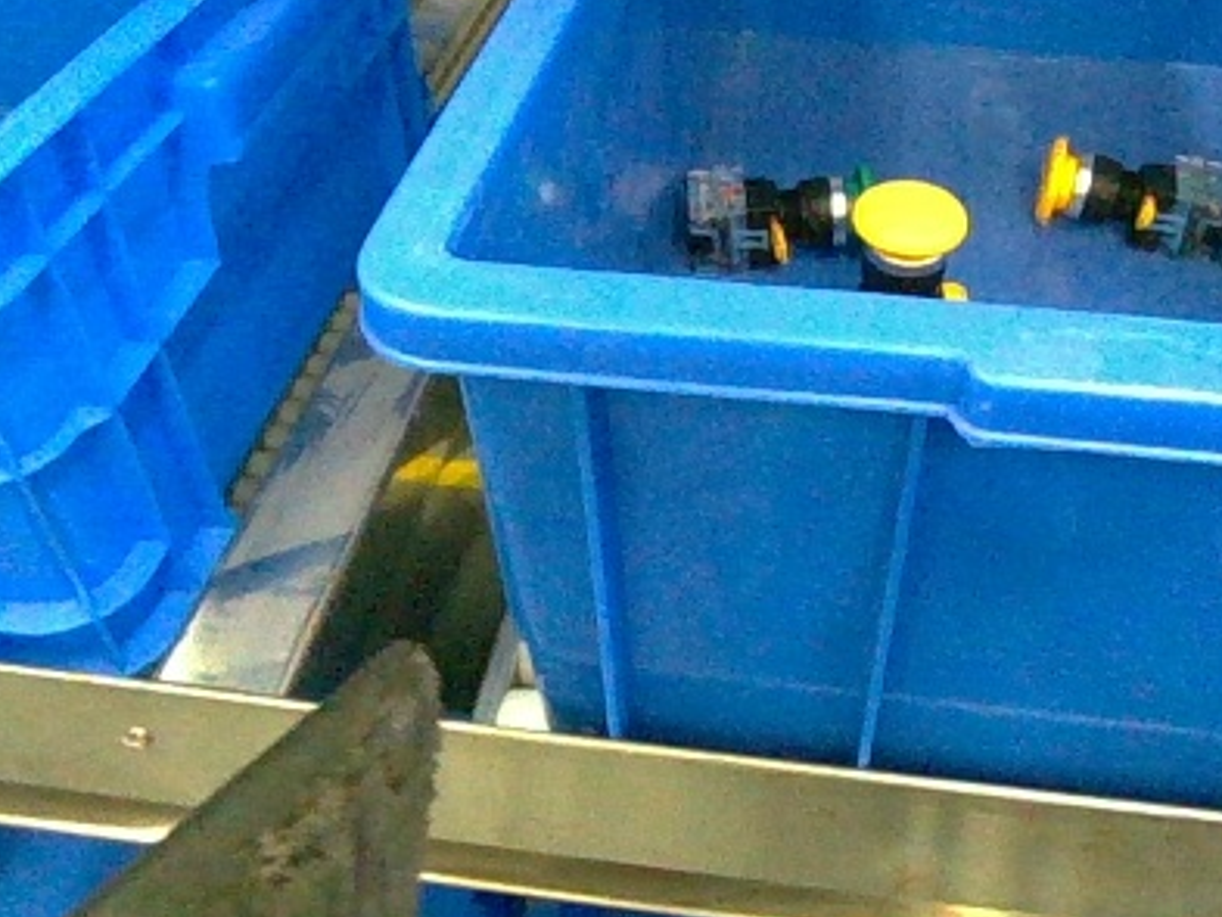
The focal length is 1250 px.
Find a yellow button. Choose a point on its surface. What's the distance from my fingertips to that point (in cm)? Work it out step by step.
Where the fingertips would meet: pixel (841, 678), depth ≈ 10.2 cm
Yellow button: pixel (909, 219), depth ≈ 43.1 cm
Ahead = object depth − fingertip depth = 43.1 − 10.2 = 32.9 cm
Right of the fingertips ≈ 5.2 cm
Down from the fingertips ≈ -9.0 cm
Distance = √(ahead² + right² + down²) = √(32.9² + 5.2² + (-9.0)²) = 34.5 cm
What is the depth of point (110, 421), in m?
0.319
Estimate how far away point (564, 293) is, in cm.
22.5
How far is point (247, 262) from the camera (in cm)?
38.7
